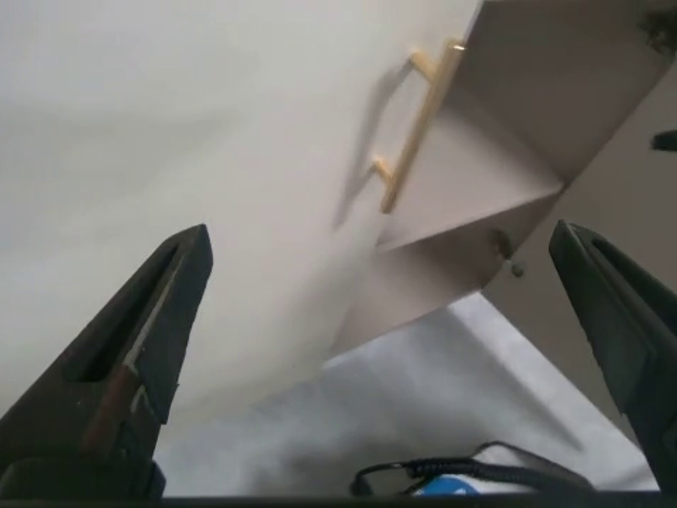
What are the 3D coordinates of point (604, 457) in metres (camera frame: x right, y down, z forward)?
(0.544, 0.417, 0.912)

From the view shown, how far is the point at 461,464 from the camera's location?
57.3 cm

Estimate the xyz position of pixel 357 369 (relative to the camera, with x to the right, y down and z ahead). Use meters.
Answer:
(0.037, 0.219, 0.870)

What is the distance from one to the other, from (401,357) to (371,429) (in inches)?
6.12

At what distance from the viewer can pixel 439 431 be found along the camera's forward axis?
854 millimetres

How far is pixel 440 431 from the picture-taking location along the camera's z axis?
2.806 ft

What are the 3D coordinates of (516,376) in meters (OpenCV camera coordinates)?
(0.379, 0.259, 0.959)

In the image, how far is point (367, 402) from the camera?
0.84 meters

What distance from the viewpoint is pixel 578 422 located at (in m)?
0.94

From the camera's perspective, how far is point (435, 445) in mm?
839

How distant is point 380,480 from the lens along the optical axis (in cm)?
58.3

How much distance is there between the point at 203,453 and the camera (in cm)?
72.2

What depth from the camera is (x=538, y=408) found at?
36.75 inches
